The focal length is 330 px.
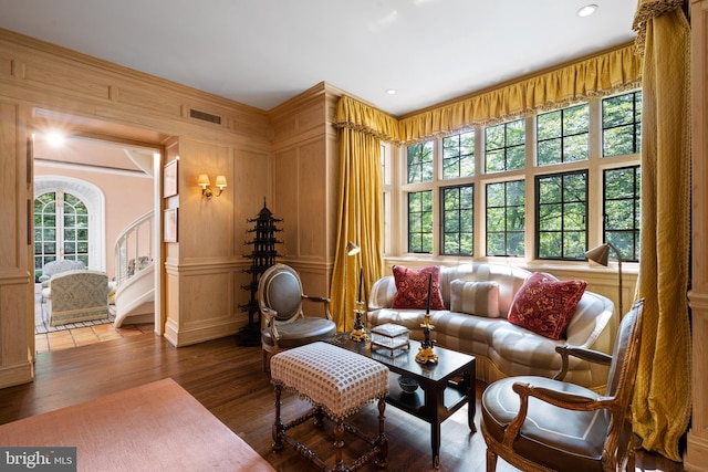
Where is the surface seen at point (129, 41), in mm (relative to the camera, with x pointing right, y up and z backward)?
(-1951, 1696, -2840)

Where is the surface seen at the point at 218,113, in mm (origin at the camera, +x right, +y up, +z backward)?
(-1677, 1520, -4035)

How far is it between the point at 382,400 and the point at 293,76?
10.5ft

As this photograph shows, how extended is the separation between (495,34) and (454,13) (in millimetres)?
498

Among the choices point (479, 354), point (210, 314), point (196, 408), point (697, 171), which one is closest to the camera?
point (697, 171)

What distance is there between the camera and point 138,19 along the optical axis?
2557 millimetres

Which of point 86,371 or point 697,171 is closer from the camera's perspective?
point 697,171

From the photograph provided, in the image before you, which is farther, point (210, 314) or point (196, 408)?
point (210, 314)

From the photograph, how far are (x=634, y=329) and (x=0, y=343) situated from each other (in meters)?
4.37

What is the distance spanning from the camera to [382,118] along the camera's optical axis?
14.3ft

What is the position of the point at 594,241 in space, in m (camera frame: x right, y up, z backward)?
(2.34, -0.05, -3.18)

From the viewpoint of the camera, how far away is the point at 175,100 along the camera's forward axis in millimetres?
3684

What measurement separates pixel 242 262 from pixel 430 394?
3.15 metres

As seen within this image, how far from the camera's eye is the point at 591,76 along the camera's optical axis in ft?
9.87

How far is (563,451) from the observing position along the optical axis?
128 cm

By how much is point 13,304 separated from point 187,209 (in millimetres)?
1675

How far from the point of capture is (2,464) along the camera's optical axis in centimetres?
178

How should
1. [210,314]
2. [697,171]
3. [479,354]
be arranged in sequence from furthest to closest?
[210,314]
[479,354]
[697,171]

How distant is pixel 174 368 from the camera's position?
10.4ft

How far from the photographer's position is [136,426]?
7.06ft

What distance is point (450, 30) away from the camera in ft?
8.89

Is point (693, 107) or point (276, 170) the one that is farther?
point (276, 170)

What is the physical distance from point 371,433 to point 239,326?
2.70m
